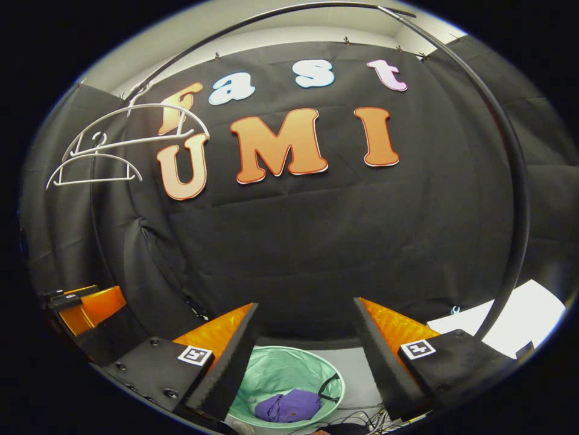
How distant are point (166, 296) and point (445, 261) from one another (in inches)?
60.19

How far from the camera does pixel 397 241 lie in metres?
0.774

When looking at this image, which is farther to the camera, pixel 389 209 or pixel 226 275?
pixel 226 275

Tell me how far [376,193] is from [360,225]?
6.88 inches

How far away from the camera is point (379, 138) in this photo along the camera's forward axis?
71.2 cm

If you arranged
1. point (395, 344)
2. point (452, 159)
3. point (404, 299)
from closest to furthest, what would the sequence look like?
point (395, 344) < point (452, 159) < point (404, 299)

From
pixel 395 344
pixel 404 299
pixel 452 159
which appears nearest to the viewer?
pixel 395 344

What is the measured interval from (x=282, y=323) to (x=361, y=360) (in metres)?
0.591

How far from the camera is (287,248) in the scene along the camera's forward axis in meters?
0.837

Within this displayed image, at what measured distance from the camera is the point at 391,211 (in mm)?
758

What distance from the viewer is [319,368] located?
1.371ft

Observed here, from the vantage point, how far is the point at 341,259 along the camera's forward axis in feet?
2.690

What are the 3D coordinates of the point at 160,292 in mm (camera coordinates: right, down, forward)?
(-711, 451, 798)

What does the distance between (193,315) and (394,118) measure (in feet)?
5.330

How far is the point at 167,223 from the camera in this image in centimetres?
90.0

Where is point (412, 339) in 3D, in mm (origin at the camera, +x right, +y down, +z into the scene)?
(65, 74, 67)

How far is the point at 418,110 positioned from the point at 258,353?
1341 mm

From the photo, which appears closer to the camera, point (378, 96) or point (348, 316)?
point (378, 96)

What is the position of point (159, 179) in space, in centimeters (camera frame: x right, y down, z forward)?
(-68.6, -22.8, 83.1)

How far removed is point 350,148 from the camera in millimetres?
739

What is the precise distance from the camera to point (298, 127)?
2.421 ft

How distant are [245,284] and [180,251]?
0.416 metres
